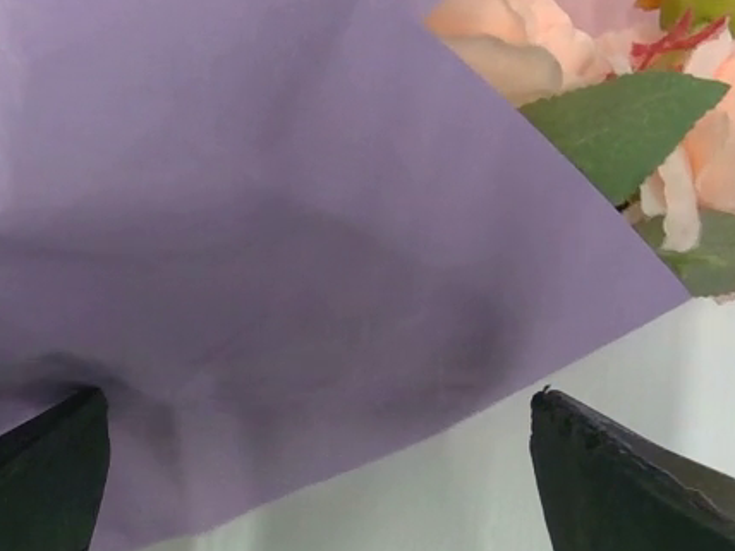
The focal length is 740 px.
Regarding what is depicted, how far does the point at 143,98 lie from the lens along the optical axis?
123 mm

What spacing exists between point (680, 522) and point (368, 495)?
111 millimetres

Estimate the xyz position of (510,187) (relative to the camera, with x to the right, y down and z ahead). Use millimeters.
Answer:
(28, -17, 147)

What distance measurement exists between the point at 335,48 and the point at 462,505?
0.122 meters

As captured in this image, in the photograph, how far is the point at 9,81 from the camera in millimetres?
119

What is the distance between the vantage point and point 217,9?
122mm

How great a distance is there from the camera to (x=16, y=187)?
0.398 feet

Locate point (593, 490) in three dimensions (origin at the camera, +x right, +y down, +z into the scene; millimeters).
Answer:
(35, 33, 115)

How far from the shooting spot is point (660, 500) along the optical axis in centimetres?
9.2

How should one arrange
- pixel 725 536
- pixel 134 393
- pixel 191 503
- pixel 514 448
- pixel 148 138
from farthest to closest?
pixel 514 448, pixel 191 503, pixel 134 393, pixel 148 138, pixel 725 536

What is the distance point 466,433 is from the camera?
0.647ft

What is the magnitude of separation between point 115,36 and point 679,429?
0.179m

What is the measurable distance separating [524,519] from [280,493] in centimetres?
6.7

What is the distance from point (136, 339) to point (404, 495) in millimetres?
86

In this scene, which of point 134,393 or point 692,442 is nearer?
point 134,393

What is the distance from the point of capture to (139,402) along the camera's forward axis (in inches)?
5.95

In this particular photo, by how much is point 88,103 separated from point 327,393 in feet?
0.260

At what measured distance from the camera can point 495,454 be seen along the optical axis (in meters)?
0.198

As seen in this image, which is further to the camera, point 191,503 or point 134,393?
point 191,503

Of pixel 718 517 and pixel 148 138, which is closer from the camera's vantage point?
pixel 718 517

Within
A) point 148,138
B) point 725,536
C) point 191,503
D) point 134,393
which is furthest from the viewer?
point 191,503

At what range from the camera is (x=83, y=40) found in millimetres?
120

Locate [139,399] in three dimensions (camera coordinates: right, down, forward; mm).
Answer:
(-47, 26, 151)
